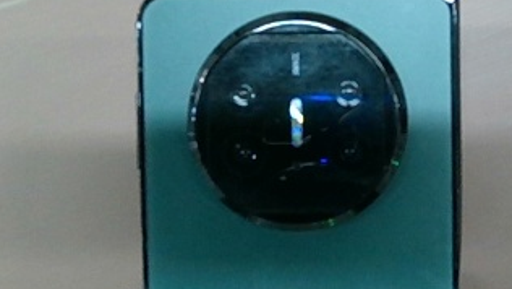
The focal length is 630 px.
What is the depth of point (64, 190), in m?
0.188
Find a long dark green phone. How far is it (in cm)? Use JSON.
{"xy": [298, 109], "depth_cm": 12.8}
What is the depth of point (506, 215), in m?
0.184
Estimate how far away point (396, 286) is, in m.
0.132
